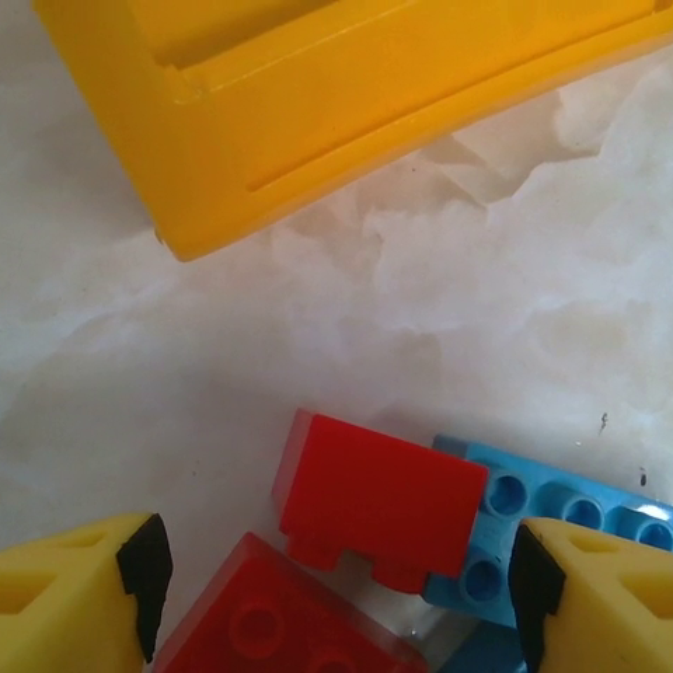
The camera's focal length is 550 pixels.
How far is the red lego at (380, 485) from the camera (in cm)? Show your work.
True span: about 2.0 cm
Opposite edges: (360, 552), (395, 438)
Apparent span = sqrt((395 - 360)^2 + (552 - 438)^2) = 119 px
Distance from the camera = focal length * true span / apparent span = 550 * 2.0 / 119 = 9.2 cm
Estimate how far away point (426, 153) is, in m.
0.13
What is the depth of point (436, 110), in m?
0.10
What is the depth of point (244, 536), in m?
0.12
